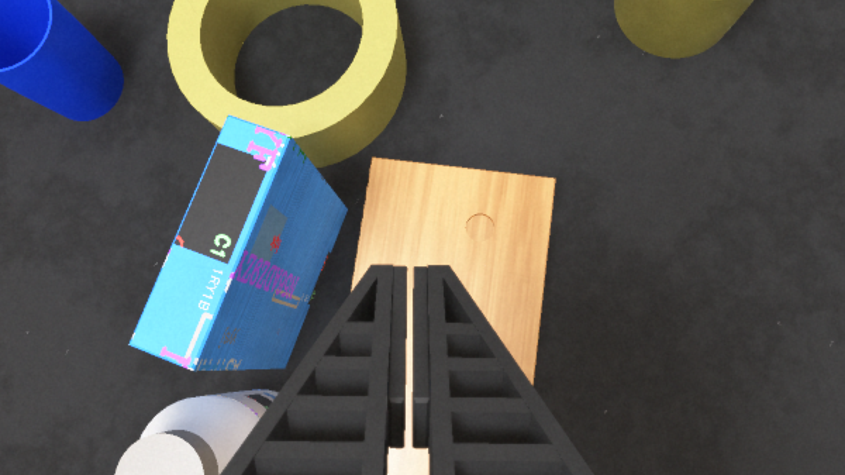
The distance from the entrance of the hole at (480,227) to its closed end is 0.003 m.
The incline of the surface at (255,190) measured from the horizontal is 1°.
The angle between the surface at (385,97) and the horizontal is 90°.
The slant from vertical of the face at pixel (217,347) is 0°.
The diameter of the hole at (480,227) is 0.014 m.
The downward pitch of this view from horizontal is 79°.
